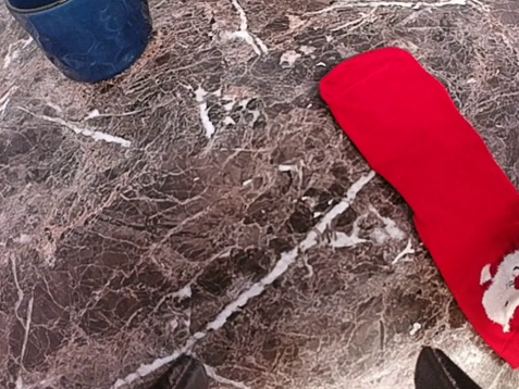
end effector lateral offset to the red sock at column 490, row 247: 11.1 centimetres right.
tool tip to the red sock along axis: 10.8 centimetres.
the dark blue cup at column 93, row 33 left/right from fingers: 13.1 centimetres left.
gripper approach distance the dark blue cup: 15.0 centimetres.
